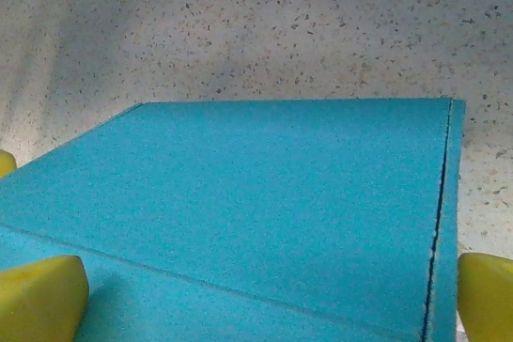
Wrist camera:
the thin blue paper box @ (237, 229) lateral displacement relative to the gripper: 9 millimetres to the left
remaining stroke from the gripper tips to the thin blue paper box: 13 millimetres
